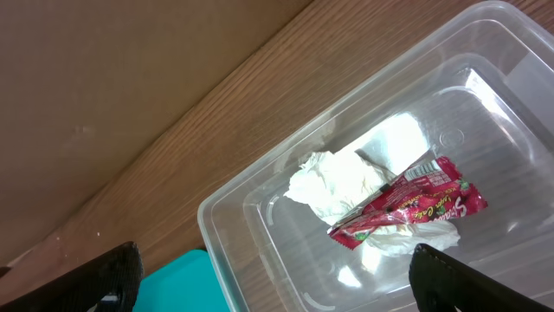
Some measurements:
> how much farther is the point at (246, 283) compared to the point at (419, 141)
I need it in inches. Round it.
4 in
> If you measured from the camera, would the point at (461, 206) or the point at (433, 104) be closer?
the point at (461, 206)
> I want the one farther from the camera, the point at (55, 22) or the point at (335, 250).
the point at (335, 250)
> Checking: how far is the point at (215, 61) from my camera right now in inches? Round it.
15 in
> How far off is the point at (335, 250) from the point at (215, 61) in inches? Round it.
11 in
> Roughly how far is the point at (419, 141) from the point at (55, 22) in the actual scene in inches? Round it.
15 in
